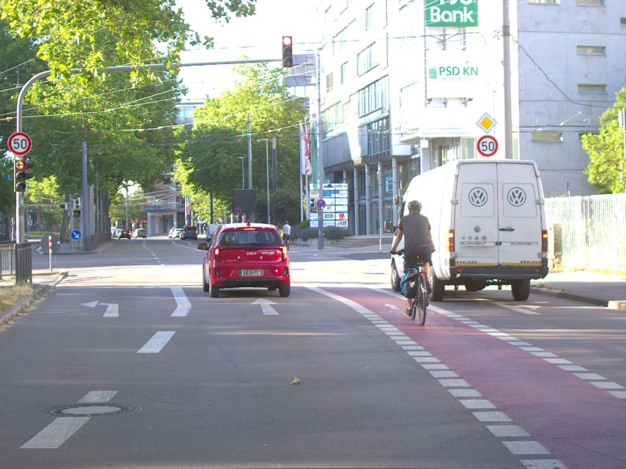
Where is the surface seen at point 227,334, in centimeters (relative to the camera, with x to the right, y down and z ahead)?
(-113, 132, 1782)

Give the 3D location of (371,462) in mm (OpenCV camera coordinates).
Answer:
(369, 1422, 8411)

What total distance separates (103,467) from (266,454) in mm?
1062

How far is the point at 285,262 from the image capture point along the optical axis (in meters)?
26.5

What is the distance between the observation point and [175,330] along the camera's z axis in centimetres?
1846

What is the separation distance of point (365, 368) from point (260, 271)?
1313cm

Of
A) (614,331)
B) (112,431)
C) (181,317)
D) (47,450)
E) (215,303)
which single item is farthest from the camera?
(215,303)

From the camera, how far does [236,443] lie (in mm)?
9060

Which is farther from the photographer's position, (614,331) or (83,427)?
(614,331)

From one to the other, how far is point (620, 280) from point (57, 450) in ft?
74.9

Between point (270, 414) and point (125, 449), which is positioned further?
point (270, 414)

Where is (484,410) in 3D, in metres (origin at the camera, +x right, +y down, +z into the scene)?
(1.36, 1.39, 10.62)

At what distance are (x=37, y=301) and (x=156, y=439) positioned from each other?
15027 millimetres

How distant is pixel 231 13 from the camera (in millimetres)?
21409

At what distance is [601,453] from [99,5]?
56.3 feet

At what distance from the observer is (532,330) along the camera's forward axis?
18640 millimetres

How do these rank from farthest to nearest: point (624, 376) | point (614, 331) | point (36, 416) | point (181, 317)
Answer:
point (181, 317)
point (614, 331)
point (624, 376)
point (36, 416)

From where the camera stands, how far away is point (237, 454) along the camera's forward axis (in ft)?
28.3

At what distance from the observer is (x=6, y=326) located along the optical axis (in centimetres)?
1853

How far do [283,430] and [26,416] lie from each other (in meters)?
2.05

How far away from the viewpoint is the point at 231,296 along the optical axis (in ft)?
87.8

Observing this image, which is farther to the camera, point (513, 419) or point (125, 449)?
point (513, 419)

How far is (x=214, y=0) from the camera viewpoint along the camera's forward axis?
2157 cm
